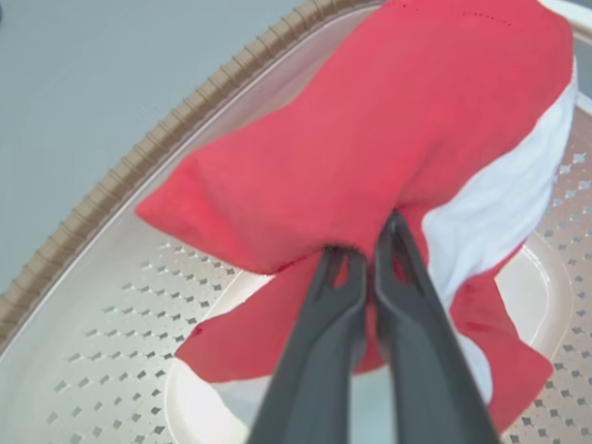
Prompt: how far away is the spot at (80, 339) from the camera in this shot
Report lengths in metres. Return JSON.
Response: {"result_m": 0.229}

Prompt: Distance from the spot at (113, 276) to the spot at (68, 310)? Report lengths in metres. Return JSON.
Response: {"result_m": 0.021}

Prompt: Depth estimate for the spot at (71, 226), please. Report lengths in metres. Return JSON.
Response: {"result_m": 0.192}

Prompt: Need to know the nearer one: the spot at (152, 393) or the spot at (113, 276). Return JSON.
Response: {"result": "spot at (113, 276)"}

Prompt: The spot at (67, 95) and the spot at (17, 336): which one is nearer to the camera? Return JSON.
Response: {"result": "spot at (17, 336)"}

